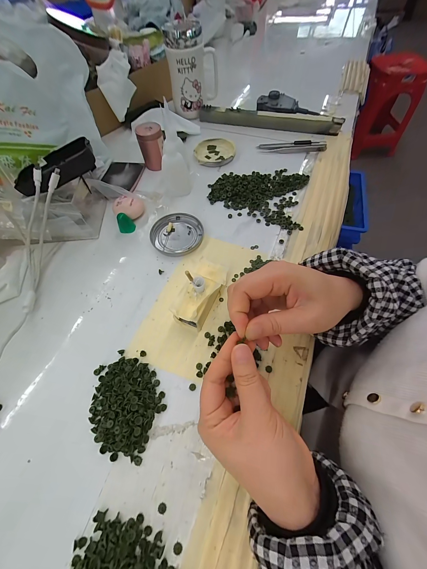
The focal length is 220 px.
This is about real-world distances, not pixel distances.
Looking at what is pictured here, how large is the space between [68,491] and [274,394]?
21.1cm

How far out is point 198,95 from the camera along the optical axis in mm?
472

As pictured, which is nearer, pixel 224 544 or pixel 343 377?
pixel 224 544

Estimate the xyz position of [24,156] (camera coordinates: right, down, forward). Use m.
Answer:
(-0.320, -0.216, 0.375)

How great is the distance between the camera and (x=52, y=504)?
19.8cm

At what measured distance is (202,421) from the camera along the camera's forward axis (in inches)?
6.92

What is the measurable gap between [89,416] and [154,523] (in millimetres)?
109

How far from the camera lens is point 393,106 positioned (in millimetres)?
1559

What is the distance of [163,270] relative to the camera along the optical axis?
0.312 m

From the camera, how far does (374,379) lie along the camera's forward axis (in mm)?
220

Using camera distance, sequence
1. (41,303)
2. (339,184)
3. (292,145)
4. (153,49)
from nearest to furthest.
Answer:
(41,303) → (339,184) → (292,145) → (153,49)

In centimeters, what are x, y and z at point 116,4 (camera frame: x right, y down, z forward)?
(-30.1, -86.7, 68.5)

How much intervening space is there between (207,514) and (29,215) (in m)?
0.383

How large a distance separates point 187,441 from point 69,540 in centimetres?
11.9

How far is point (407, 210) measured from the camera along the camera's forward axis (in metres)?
1.601

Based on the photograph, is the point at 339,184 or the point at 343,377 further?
the point at 339,184

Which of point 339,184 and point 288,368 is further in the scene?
point 339,184

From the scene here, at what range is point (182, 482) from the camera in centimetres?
20.0

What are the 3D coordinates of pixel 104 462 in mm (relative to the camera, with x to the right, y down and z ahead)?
(-103, 168, 209)

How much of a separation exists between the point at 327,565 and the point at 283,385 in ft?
0.398

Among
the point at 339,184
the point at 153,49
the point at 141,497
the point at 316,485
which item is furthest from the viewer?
the point at 153,49

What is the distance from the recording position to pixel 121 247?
0.340m

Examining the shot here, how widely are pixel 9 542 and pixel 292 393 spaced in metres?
0.280
